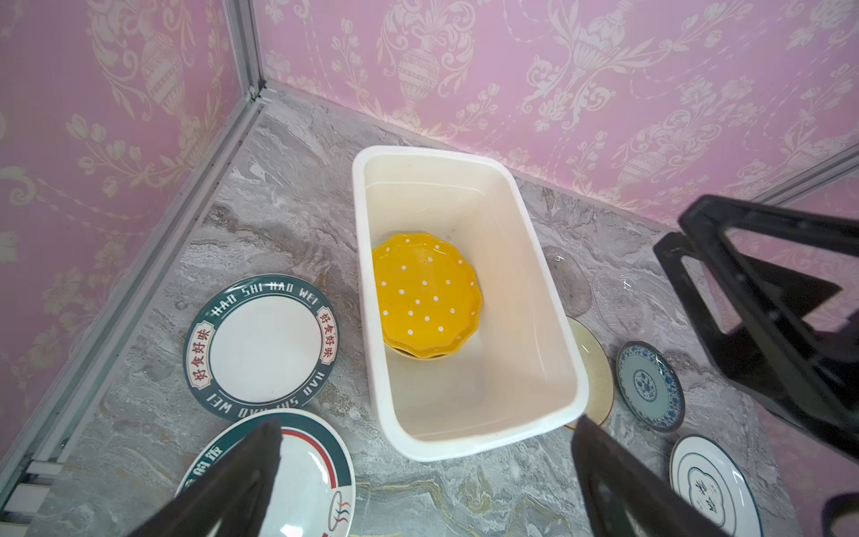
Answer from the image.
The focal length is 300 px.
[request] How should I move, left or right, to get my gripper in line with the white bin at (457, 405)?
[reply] right
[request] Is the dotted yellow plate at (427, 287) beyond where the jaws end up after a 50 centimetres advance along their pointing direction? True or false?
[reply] false
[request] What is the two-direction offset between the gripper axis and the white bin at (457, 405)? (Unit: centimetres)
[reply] 5.1 centimetres to the right, 28.9 centimetres down
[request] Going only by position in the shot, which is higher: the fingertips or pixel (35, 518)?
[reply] the fingertips
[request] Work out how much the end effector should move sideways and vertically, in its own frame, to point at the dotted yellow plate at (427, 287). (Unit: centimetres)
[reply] 0.8 centimetres to the right, 16.2 centimetres down
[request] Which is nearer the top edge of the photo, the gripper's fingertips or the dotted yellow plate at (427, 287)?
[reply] the dotted yellow plate at (427, 287)
